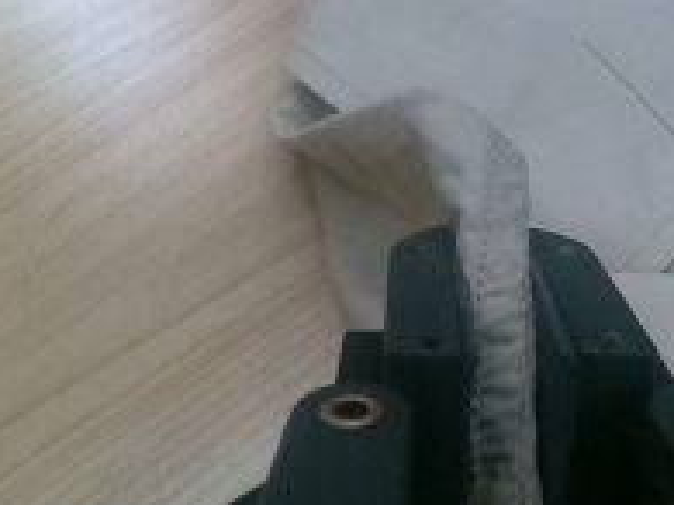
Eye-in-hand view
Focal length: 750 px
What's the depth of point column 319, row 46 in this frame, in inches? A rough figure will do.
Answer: It's 6 inches away.
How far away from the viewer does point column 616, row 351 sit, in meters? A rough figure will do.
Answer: The camera is 0.07 meters from point column 616, row 351.
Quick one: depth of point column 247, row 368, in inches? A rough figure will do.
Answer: 5 inches, roughly.
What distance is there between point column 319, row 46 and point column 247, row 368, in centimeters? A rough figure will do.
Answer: It's about 7 centimeters.
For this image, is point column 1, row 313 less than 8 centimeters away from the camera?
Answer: No.
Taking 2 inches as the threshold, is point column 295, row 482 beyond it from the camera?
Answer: Yes.
